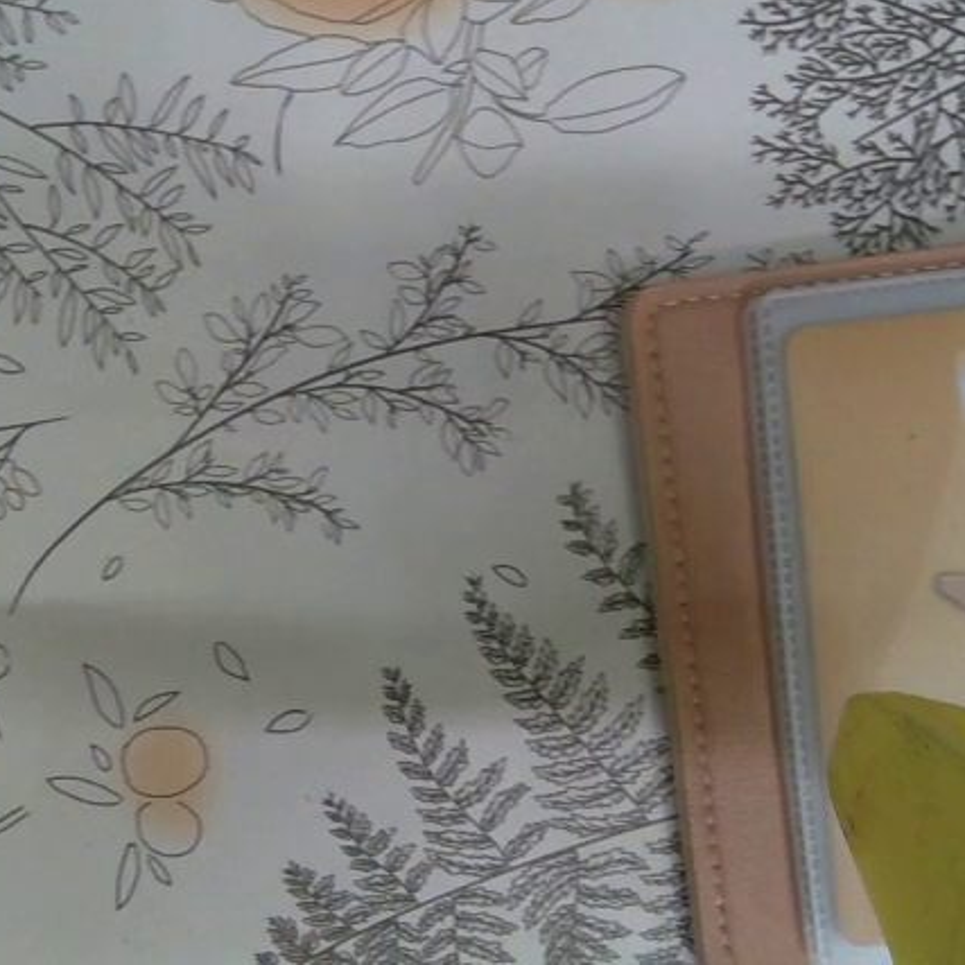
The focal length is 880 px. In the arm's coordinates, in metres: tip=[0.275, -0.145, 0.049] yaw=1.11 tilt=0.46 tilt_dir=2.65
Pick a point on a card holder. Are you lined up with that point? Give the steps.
Card holder: pixel (692, 360)
Going straight down, the gripper lands at: (387, 659)
Error right in the picture ~ 0.043 m
Error up in the picture ~ 0.042 m
Picture right, in the arm's axes = (cos(yaw), sin(yaw)) = (cos(1.11), sin(1.11)) = (0.445, 0.896)
Picture up, in the arm's axes = (-sin(yaw), cos(yaw)) = (-0.896, 0.445)
Move = error right * picture right + error up * picture up = 0.043 * (0.445, 0.896) + 0.042 * (-0.896, 0.445) = (-0.018, 0.057) m
Goal = tip + move = (0.275, -0.145) + (-0.018, 0.057) = (0.257, -0.088) m
Length of the move = sqrt((-0.018)**2 + 0.057**2) = 0.060 m
Lined up (within 0.02 m)? 0.060 >= 0.02, so no
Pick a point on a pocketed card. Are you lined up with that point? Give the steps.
Pocketed card: pixel (923, 423)
Going straight down, the gripper lands at: (387, 659)
Error right in the picture ~ 0.072 m
Error up in the picture ~ 0.033 m
Picture right, in the arm's axes = (cos(yaw), sin(yaw)) = (cos(1.11), sin(1.11)) = (0.445, 0.896)
Picture up, in the arm's axes = (-sin(yaw), cos(yaw)) = (-0.896, 0.445)
Move = error right * picture right + error up * picture up = 0.072 * (0.445, 0.896) + 0.033 * (-0.896, 0.445) = (0.002, 0.079) m
Goal = tip + move = (0.275, -0.145) + (0.002, 0.079) = (0.277, -0.066) m
Length of the move = sqrt(0.002**2 + 0.079**2) = 0.079 m
Lined up (within 0.02 m)? 0.079 >= 0.02, so no
